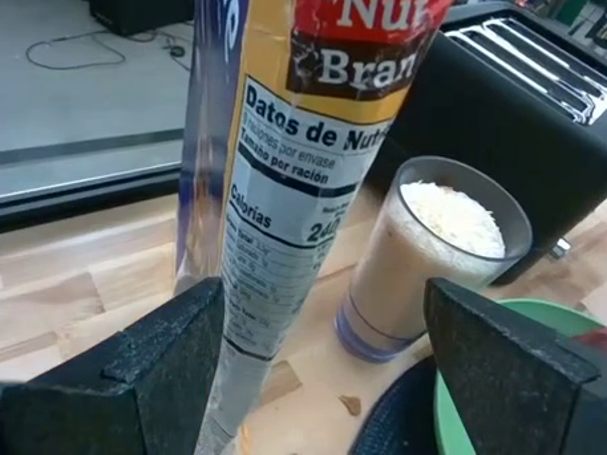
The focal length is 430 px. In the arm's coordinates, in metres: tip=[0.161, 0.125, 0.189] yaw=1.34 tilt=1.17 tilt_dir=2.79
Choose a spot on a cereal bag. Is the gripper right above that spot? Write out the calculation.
Cereal bag: at (310, 177)
Where the gripper would land: below the picture
Gap right in the picture ≈ -0.016 m
Gap up in the picture ≈ -0.003 m
Picture right, in the arm's axes = (cos(yaw), sin(yaw)) = (cos(1.34), sin(1.34)) = (0.229, 0.973)
Picture up, in the arm's axes = (-sin(yaw), cos(yaw)) = (-0.973, 0.229)
Move = gap right × picture right + gap up × picture up = -0.016 × (0.229, 0.973) + (-0.003) × (-0.973, 0.229) = (-0.001, -0.016) m
Goal = tip + move = (0.161, 0.125) + (-0.001, -0.016) = (0.160, 0.109) m
Distance to move = √((-0.001)² + (-0.016)²) = 0.016 m
Lined up (within 0.02 m)? 0.016 < 0.02, so yes
